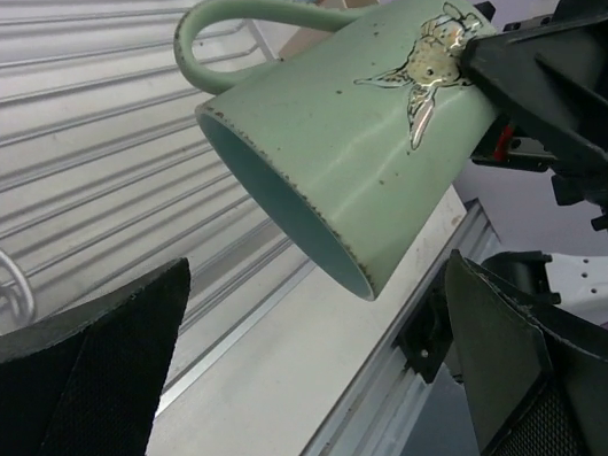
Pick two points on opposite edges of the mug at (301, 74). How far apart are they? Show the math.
Physical size ≈ 13.0 cm
Endpoints: (196, 5), (455, 176)
Size in the image = √((455 - 196)² + (176 - 5)²) = 310 px
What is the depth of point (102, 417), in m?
0.095
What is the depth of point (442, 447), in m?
0.512
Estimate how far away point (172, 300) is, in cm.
13.2
